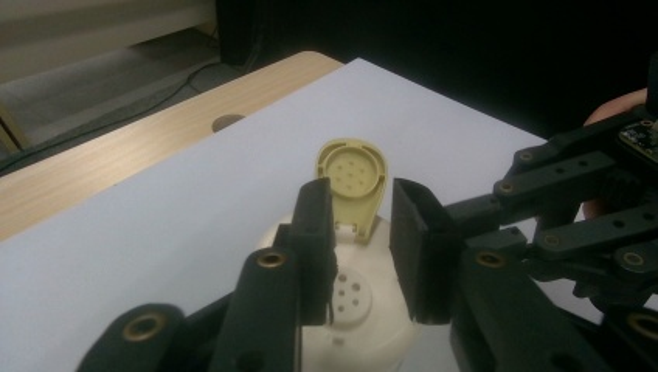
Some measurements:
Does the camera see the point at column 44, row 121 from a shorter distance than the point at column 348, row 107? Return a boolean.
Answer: false
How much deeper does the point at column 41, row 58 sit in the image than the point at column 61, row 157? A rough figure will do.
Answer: 820 millimeters
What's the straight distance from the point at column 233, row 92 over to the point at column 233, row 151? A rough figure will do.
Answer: 157 millimeters
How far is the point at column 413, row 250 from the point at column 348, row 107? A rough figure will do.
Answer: 386 millimeters
